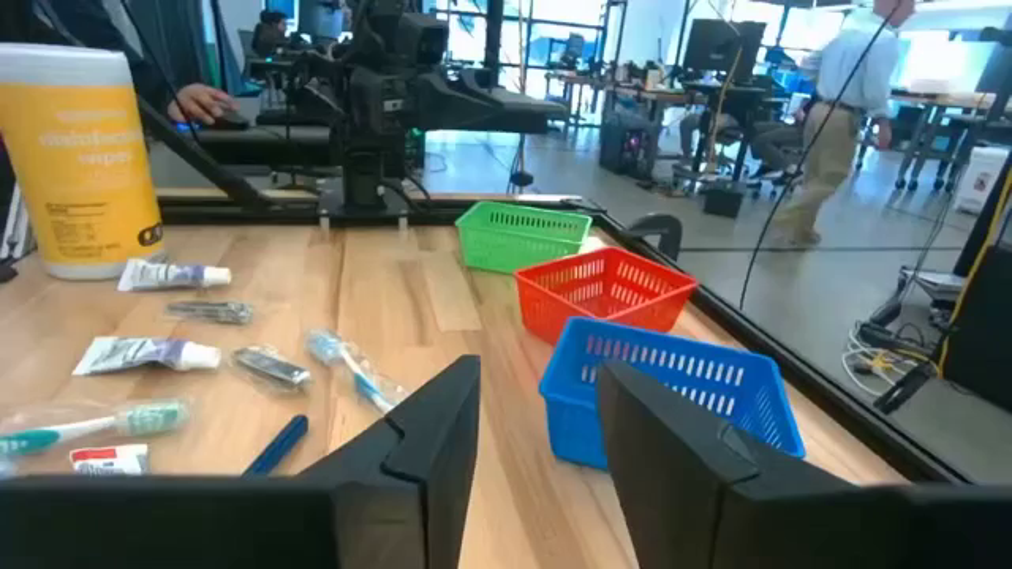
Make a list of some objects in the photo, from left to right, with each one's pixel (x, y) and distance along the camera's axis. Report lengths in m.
wrapped toothbrush: [38, 430], 0.311 m
yellow disinfecting wipes canister: [71, 131], 0.454 m
toothpaste tube: [106, 354], 0.382 m
toothpaste tube: [128, 459], 0.299 m
toothpaste tube: [138, 274], 0.499 m
plastic wrapped metal item: [234, 313], 0.460 m
plastic wrapped metal item: [266, 364], 0.396 m
wrapped toothbrush: [326, 346], 0.434 m
green plastic basket: [494, 236], 0.596 m
office chair: [573, 51], 4.441 m
red plastic basket: [612, 285], 0.567 m
computer monitor: [713, 45], 4.101 m
blue plastic basket: [742, 388], 0.372 m

